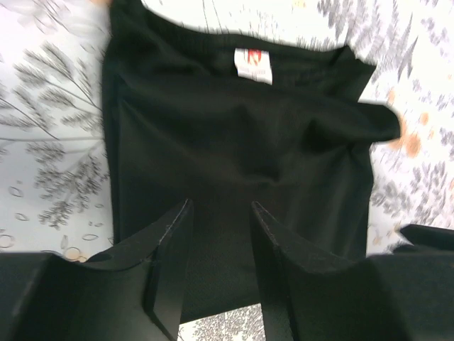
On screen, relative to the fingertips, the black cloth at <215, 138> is higher.
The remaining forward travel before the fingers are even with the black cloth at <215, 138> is 0.048 metres.
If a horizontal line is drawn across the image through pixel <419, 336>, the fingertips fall above it.
